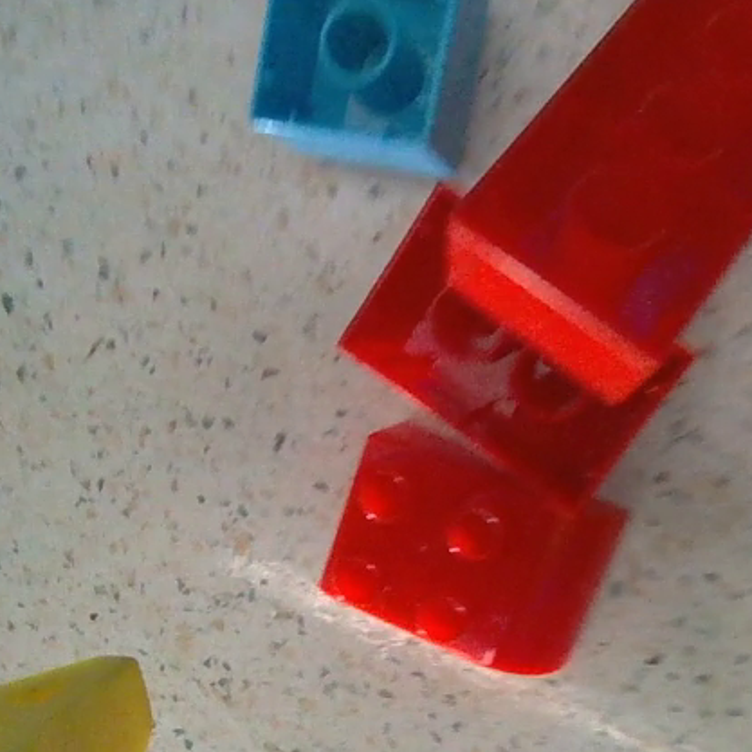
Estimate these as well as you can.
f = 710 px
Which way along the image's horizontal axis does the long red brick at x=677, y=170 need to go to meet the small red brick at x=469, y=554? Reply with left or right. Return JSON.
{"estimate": "left"}
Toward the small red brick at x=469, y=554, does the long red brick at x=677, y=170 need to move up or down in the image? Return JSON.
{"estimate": "down"}
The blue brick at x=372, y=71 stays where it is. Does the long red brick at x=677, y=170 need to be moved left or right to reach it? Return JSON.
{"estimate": "left"}
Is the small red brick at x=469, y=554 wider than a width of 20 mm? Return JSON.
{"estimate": true}
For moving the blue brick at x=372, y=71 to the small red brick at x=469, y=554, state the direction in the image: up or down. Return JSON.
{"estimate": "down"}
